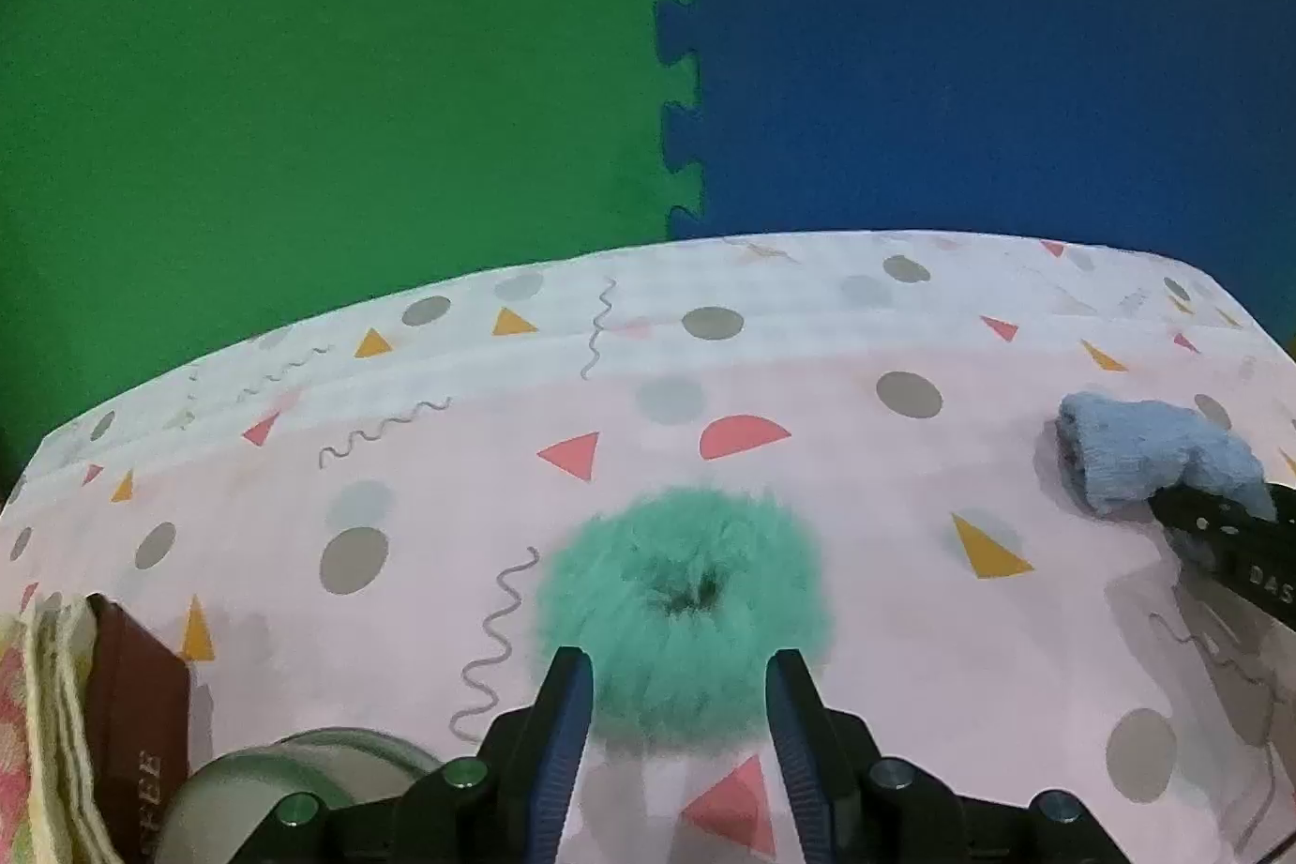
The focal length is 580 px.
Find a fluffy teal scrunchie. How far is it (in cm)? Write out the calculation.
Location: (684, 590)
Edge pixels: (539, 618), (828, 618)
Apparent size = 828 - 539 = 289 px
Actual size ~ 8.0 cm
Depth = focal length * actual size / apparent size = 580 * 8.0 / 289 = 16.1 cm
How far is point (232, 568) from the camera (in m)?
0.190
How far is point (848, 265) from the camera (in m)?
0.316
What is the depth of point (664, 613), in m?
0.146
